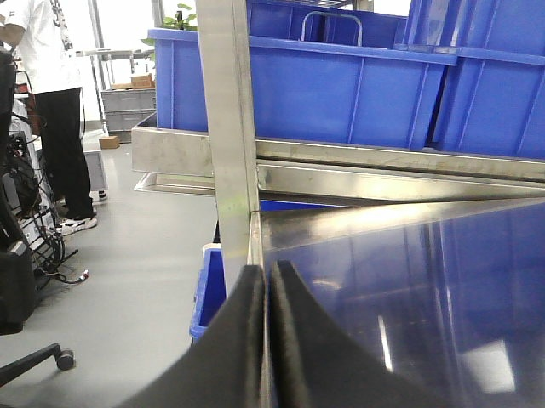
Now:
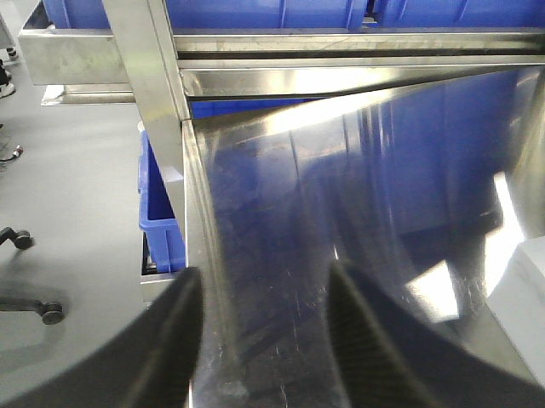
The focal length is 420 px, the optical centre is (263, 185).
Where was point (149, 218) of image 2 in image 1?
[200, 324]
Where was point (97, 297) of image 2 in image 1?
out of view
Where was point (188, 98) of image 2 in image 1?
[260, 193]
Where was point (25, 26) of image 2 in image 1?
[138, 125]
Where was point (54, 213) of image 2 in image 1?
[102, 338]
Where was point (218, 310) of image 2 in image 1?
hidden
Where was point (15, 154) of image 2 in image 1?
[81, 278]
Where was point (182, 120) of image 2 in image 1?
[252, 211]
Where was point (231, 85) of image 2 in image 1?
[300, 183]
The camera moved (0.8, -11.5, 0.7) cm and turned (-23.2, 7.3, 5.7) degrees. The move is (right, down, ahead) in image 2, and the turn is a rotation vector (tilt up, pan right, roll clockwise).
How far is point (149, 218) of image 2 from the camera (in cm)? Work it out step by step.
Match in image 1: (200, 324)
Lens distortion: small
Corrected for the turn = (200, 324) rotated by (23.2, -7.3, -5.7) degrees = (154, 158)
Shift in y = 158 - 218 = -60 px
Pixels from centre = 158 - 185 = -27 px
Depth = (focal length * move down - pixels from centre * move ahead) / shift = (420 * (-11.5) - (-27) * 0.7) / (-60) = (-4830 - (-18.9)) / (-60) = -4811.1 / (-60) = 80.2 cm
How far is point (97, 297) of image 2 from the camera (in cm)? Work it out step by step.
Match in image 1: out of view, so can't triangulate
Depth by eye ~ 125.0 cm
